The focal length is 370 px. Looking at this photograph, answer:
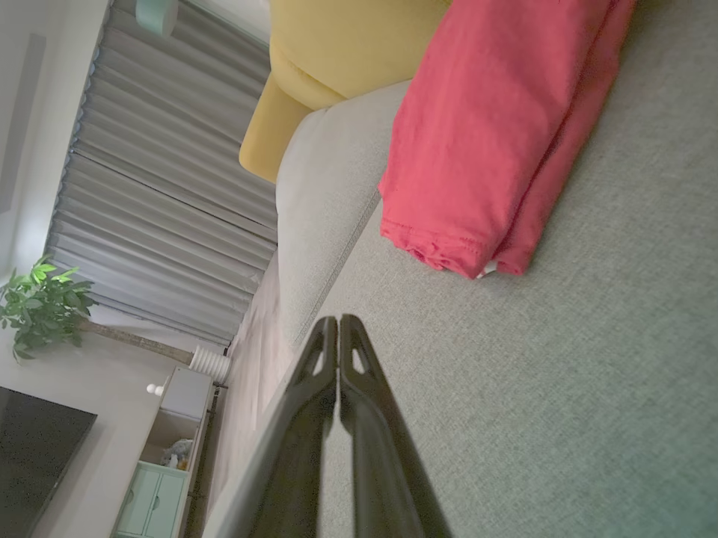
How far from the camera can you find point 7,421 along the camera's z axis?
209.2cm

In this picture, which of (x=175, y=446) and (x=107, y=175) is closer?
(x=175, y=446)

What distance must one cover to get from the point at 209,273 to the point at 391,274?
3.879 metres

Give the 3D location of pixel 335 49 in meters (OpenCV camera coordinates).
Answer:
(-0.057, -0.516, 0.903)

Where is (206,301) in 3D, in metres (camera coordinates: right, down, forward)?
(-1.671, 0.354, 3.915)

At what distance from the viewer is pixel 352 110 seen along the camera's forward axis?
0.950 m

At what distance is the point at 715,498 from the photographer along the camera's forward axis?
98mm

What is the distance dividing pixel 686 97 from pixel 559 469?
0.152 meters

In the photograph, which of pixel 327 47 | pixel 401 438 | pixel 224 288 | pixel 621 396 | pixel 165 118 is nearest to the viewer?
pixel 401 438

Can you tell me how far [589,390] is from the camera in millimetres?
137

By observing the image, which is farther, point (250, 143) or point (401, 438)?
point (250, 143)

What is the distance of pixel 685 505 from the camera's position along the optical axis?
10.2 centimetres

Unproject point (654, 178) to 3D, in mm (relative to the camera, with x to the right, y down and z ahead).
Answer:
(114, -35, 150)

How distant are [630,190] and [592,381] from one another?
0.258ft

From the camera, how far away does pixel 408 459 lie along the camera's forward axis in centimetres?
6.0

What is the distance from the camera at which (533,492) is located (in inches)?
5.40

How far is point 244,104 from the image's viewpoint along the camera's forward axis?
3.391 metres

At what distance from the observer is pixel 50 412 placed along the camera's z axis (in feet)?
7.522

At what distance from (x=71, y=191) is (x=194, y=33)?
1816 mm

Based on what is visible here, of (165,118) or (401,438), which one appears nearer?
(401,438)

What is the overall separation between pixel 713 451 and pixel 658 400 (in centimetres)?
1.9

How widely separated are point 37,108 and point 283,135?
7.236ft

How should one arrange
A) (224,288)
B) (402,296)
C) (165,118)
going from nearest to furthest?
1. (402,296)
2. (165,118)
3. (224,288)
